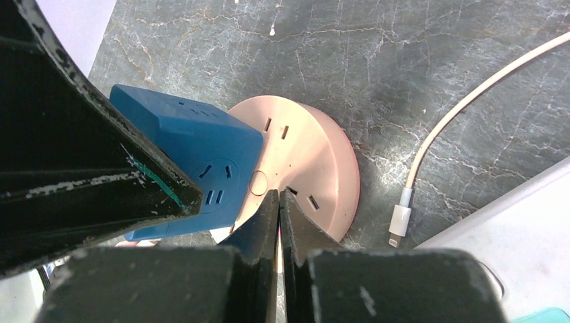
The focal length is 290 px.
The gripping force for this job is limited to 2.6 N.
How far does the cube at 195,151 sit to either side of the jaws? (Unit: inches) Return JSON. Count right as positive.
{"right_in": -1.5}
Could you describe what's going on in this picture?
Dark gripper fingers reach over a grey, marbled surface, close to a blue boxy object and a round pink one, both with slots in them. A pale cable with a small plug lies to the right. Part of a white object shows in the lower right corner.
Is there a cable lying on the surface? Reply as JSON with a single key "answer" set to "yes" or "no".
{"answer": "yes"}
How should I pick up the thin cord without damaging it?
Hold it gently by the solid plug end and avoid bending or pulling the cord sharply.
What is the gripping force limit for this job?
2.6 N
